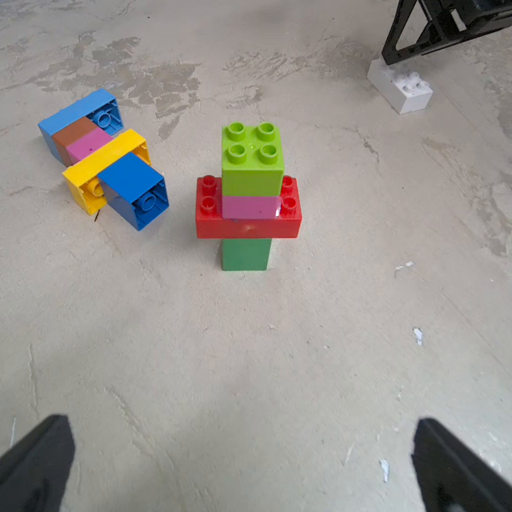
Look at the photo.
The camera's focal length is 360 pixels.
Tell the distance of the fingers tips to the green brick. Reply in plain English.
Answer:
Something like 5.8 inches.
